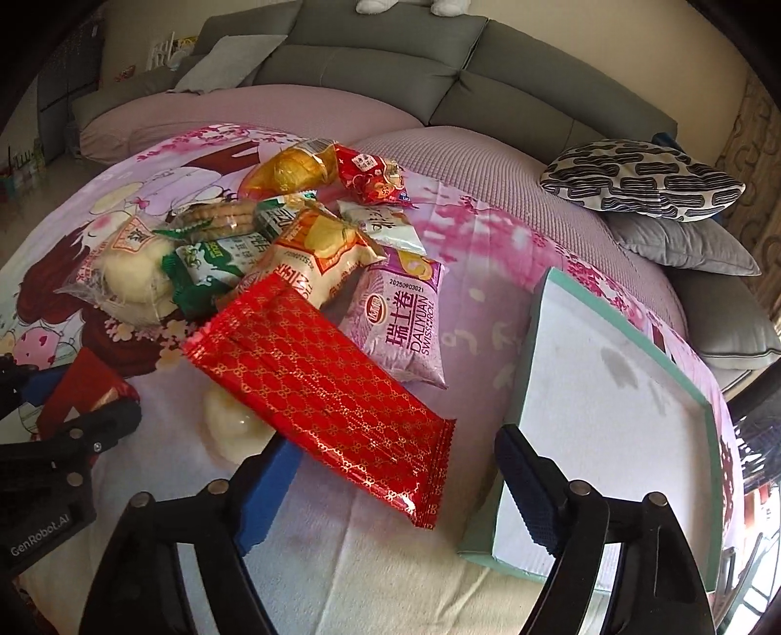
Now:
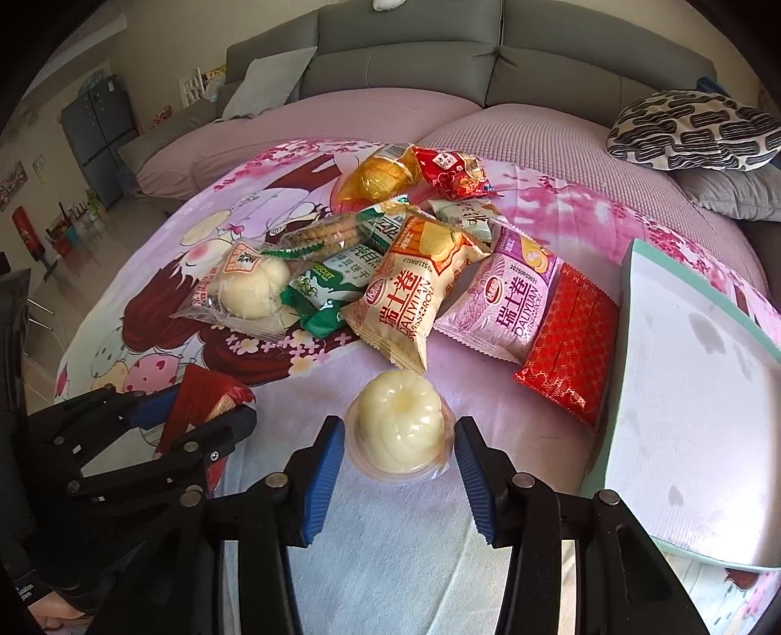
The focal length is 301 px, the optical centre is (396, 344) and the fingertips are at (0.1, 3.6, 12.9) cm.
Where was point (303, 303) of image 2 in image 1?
[182, 274]
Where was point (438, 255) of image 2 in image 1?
[323, 251]
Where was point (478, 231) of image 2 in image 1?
[379, 236]
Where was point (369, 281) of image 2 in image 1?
[249, 271]
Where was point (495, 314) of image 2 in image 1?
[383, 334]
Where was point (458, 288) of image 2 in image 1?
[344, 293]
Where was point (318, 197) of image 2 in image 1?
[229, 181]
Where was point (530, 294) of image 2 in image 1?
[419, 304]
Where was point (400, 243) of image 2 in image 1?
[286, 235]
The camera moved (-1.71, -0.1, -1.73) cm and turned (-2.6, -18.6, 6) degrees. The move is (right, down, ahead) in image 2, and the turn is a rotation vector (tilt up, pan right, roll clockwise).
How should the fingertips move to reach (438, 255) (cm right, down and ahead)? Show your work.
Match in image 1: (323, 251)
Lens distortion: too large to triangulate
Depth by eye ≈ 16.3 cm
Right of the camera ≈ 2.4 cm
Down from the camera ≈ -5.0 cm
From the fingertips = (right, down, depth) - fingertips = (2.4, -5.0, 16.3) - (0.1, 3.6, 12.9) = (2.3, -8.6, 3.4) cm
Between the fingers? no
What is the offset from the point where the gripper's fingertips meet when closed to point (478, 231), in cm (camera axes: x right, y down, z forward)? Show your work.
Match in image 1: (379, 236)
Lens distortion: too large to triangulate
Depth by eye ≈ 22.0 cm
Right of the camera ≈ 6.5 cm
Down from the camera ≈ -9.0 cm
From the fingertips = (right, down, depth) - fingertips = (6.5, -9.0, 22.0) - (0.1, 3.6, 12.9) = (6.4, -12.6, 9.1) cm
Between the fingers? no
